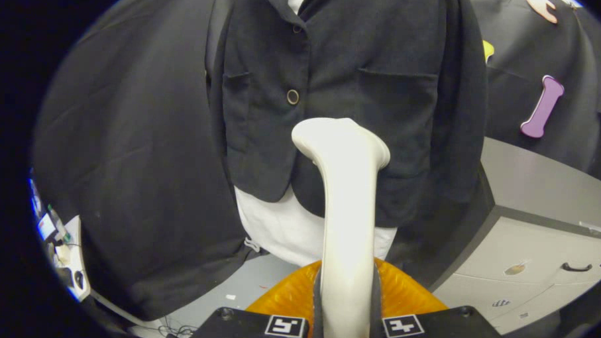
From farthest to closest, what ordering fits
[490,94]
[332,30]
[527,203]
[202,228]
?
1. [202,228]
2. [490,94]
3. [332,30]
4. [527,203]

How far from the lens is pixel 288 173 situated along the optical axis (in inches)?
12.78

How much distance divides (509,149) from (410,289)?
17.47 inches

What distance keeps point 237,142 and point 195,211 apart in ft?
2.861

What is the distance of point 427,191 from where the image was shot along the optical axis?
0.892 feet

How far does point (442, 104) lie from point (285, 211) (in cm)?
31.9

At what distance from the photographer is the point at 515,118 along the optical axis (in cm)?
42.3

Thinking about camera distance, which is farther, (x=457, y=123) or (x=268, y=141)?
(x=268, y=141)

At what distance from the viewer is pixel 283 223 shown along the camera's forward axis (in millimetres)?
391

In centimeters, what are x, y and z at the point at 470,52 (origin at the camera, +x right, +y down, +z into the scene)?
(19.1, -17.2, 15.6)

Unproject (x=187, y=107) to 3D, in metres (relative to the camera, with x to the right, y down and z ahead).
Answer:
(-0.527, -0.314, 0.825)

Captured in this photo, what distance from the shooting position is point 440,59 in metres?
0.180

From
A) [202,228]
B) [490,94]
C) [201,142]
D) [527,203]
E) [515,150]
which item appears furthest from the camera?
[202,228]

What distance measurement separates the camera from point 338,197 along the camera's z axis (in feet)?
0.420

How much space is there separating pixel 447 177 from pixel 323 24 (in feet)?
0.967

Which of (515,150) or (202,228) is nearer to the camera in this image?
(515,150)

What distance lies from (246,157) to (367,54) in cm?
27.3

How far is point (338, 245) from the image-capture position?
111 mm

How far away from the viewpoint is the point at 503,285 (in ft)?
0.567

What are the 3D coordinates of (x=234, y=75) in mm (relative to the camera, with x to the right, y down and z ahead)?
(-123, -181, 325)

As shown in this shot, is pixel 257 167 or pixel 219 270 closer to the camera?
pixel 257 167

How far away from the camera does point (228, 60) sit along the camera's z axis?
32.5cm

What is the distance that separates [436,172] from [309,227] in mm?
232
